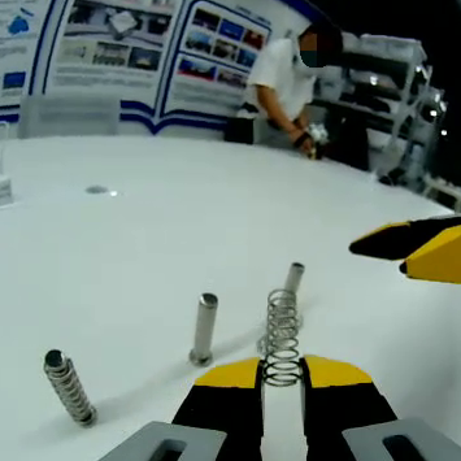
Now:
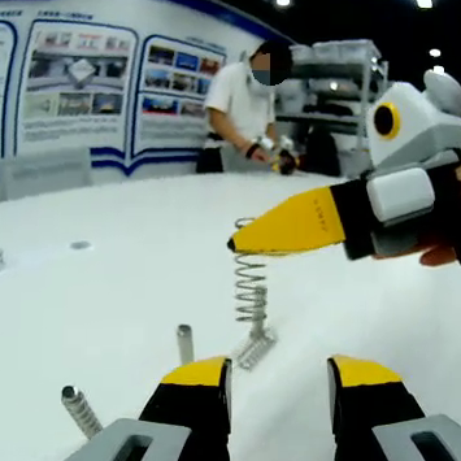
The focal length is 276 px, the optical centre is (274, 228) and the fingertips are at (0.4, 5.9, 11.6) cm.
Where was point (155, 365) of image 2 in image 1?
[163, 337]
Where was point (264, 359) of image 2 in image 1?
[287, 347]
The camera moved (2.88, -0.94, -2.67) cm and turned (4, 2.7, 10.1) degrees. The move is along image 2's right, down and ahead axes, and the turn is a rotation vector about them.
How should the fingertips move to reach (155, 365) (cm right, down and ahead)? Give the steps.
Same point in image 1: (163, 337)
Lens distortion: too large to triangulate
Estimated depth ≈ 20.6 cm
Right of the camera ≈ -10.6 cm
Down from the camera ≈ 12.1 cm
Offset = (right, down, depth) − fingertips = (-10.6, 12.1, 20.6) − (0.4, 5.9, 11.6) = (-11.0, 6.2, 9.0) cm
Would closing now pinch that exact spot? no
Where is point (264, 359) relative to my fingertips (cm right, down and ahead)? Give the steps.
Same point in image 1: (287, 347)
Lens distortion: too large to triangulate
Estimated depth ≈ 23.5 cm
Right of the camera ≈ -1.0 cm
Down from the camera ≈ 12.2 cm
Offset = (right, down, depth) − fingertips = (-1.0, 12.2, 23.5) − (0.4, 5.9, 11.6) = (-1.4, 6.3, 11.9) cm
Would closing now pinch that exact spot? no
